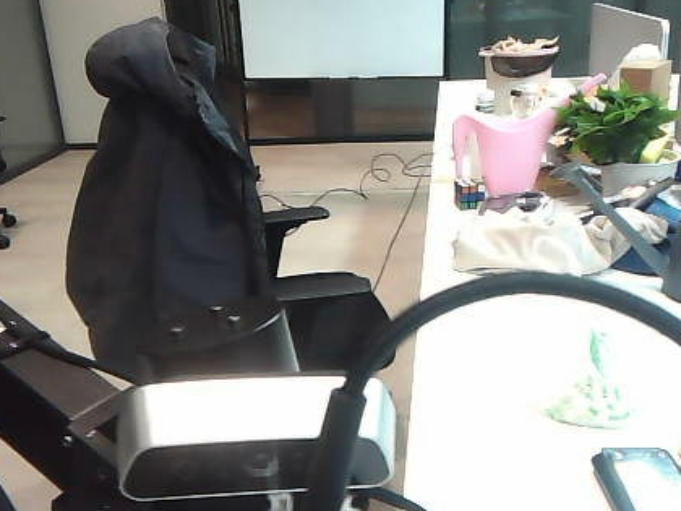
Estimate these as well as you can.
Question: Estimate the camera's range to point 55,297.
[A] 5.8m
[B] 3.2m
Answer: [B]

Question: Point 94,265 and point 487,453: which one is nearer to the camera?
[A] point 487,453
[B] point 94,265
Answer: [A]

Question: For my depth test, please say which of point 33,236 and point 109,331 is the farther object.
[A] point 33,236
[B] point 109,331
Answer: [A]

Question: is point 219,411 behind point 602,106 depth-wise
[A] No
[B] Yes
Answer: [A]

